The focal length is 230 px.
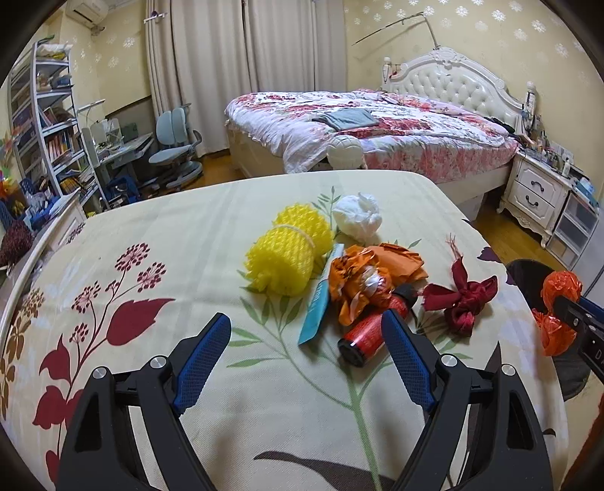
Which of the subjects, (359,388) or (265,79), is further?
(265,79)

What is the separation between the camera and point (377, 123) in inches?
25.04

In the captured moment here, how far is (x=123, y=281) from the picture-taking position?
207mm

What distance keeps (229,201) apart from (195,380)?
27.7 cm

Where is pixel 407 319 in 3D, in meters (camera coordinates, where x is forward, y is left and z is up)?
(0.160, -0.080, -0.050)

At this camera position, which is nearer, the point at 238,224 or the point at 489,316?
the point at 489,316

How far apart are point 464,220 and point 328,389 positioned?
27.8 cm

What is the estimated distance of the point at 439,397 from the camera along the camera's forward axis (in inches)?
2.21

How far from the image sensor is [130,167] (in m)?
1.89

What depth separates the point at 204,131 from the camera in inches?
89.87

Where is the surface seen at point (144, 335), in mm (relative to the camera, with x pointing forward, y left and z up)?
(156, 138, -71)

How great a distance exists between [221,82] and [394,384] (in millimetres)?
2922

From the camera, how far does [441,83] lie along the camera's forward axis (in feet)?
5.09

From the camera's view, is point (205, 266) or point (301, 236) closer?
point (301, 236)

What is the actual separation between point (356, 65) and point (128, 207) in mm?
3506

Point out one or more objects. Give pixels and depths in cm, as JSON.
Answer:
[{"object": "red can", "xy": [368, 334], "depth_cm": 13.0}]

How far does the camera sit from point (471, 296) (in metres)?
0.14

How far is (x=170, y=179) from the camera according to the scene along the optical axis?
79.46 inches
